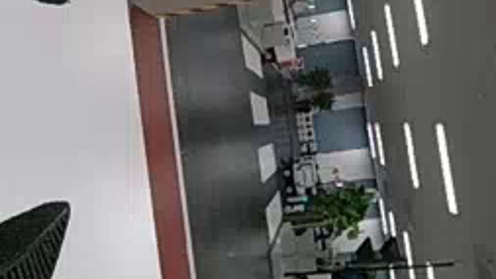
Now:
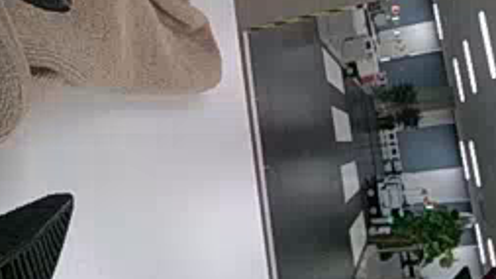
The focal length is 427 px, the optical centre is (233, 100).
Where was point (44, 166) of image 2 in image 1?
out of view
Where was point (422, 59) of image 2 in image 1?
[336, 46]
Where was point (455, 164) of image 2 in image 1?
[364, 144]
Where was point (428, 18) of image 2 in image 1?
[342, 7]
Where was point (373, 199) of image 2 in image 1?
[289, 179]
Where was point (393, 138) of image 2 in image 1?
[308, 121]
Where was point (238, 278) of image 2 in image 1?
[125, 260]
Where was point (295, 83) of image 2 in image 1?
[213, 69]
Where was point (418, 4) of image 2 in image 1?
out of view
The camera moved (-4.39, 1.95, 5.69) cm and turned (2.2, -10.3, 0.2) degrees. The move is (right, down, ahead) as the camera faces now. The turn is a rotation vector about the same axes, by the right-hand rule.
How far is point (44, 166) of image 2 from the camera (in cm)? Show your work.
Same point in image 1: out of view, so can't triangulate
Depth by eye ≈ 26.4 cm
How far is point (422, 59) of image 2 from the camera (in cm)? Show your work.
Same point in image 1: (336, 46)
Lens distortion: small
Corrected for the turn = (336, 46) rotated by (-2.2, 10.3, -0.2) degrees = (421, 59)
Shift in x = 421 − 422 = -1 px, too small to triangulate
Depth by eye ≈ 1122.6 cm
